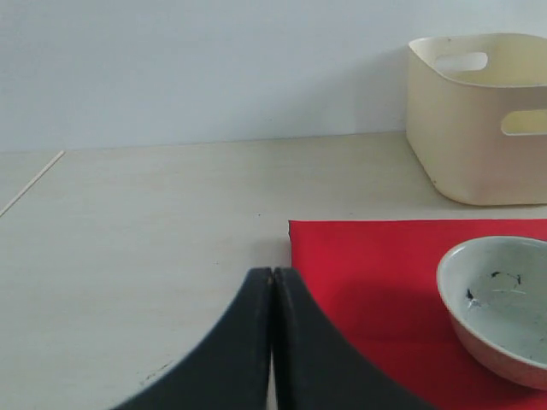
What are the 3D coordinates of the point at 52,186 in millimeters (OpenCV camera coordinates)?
(-314, 1, 607)

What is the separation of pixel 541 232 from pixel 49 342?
0.481 metres

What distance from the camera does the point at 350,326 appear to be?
0.339 m

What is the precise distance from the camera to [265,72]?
0.649m

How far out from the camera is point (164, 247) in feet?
1.524

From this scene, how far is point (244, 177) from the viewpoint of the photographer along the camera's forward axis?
0.595 m

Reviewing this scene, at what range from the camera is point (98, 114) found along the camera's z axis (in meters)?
0.686

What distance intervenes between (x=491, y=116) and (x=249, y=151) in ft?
1.152

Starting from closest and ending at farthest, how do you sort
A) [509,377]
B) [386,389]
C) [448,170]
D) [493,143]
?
[386,389] → [509,377] → [493,143] → [448,170]

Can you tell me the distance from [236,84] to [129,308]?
38.9 cm

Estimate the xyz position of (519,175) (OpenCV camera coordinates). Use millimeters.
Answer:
(268, -11, 460)

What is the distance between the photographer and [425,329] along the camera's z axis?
333mm

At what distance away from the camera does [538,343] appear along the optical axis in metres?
0.311

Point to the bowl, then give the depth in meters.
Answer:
(500, 299), 0.341 meters

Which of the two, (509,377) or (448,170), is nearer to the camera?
(509,377)

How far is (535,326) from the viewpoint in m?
0.322

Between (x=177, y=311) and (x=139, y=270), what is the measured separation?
0.252ft

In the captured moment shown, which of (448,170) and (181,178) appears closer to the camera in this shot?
(448,170)
